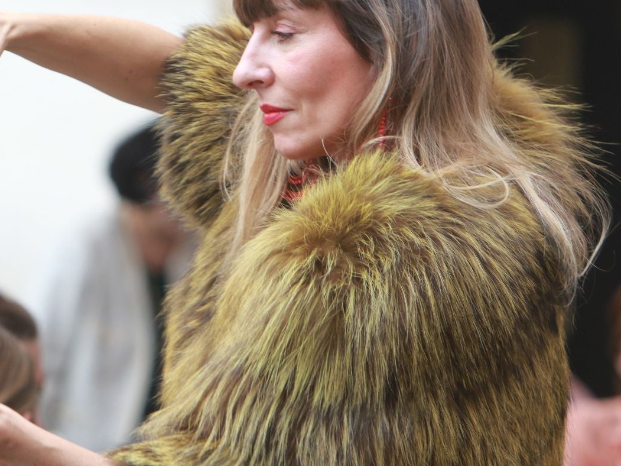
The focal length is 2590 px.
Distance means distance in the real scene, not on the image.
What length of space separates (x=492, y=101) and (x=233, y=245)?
17.2 inches

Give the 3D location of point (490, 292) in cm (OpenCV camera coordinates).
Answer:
(21, 7, 308)

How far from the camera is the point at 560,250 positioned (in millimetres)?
3259

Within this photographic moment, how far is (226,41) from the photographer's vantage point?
168 inches

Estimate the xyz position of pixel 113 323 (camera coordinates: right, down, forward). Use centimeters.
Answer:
(-62, 28, 811)

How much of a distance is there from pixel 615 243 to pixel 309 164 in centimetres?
746

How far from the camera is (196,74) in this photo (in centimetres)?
421

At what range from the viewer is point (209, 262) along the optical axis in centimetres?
391

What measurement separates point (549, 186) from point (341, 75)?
12.3 inches

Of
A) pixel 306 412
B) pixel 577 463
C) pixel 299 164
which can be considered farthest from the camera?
pixel 577 463

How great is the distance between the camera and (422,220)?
3.10 m

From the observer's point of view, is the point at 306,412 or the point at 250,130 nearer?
the point at 306,412

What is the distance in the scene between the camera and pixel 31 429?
9.55 ft

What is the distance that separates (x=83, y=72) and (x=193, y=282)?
49cm

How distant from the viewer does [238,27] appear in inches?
169

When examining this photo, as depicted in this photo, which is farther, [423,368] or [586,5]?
[586,5]

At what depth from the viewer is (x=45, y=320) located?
8.12 metres

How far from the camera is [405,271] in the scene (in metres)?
3.02

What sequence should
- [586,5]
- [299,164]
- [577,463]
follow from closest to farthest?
[299,164]
[577,463]
[586,5]

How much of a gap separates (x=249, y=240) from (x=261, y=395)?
2.31ft

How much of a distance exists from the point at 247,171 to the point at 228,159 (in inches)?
10.0

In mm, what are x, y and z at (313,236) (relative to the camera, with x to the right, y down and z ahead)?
(4, 5, 3106)

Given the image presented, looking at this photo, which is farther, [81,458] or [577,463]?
[577,463]
